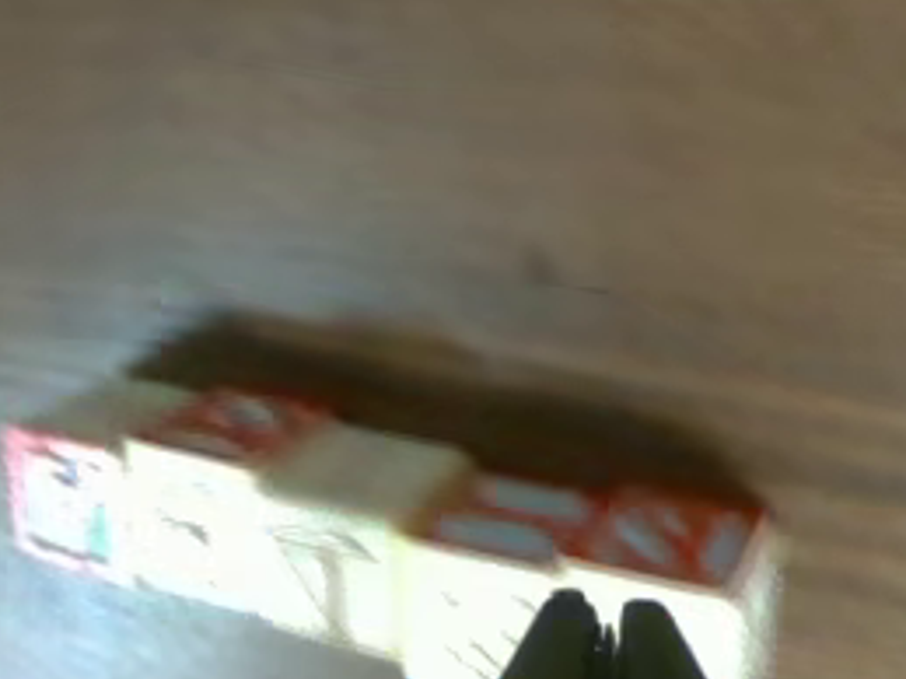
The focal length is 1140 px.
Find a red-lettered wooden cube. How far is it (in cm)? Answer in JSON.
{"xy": [61, 456], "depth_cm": 22.2}
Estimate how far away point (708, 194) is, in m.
0.194
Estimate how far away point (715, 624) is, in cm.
17.9
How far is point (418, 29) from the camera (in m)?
0.206
